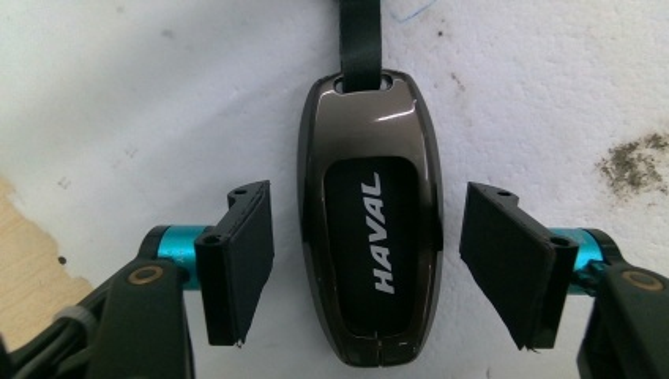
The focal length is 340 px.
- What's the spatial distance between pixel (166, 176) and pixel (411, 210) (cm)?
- approximately 8.0 centimetres
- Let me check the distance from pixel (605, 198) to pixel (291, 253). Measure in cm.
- approximately 10.6 centimetres
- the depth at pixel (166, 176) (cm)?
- approximately 11.4 centimetres
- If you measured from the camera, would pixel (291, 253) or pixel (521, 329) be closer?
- pixel (521, 329)
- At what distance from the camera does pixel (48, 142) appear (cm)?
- approximately 11.3 centimetres
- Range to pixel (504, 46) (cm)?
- approximately 10.6 centimetres
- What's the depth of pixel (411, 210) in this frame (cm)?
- approximately 9.8 centimetres
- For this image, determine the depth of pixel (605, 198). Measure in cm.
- approximately 11.2 centimetres
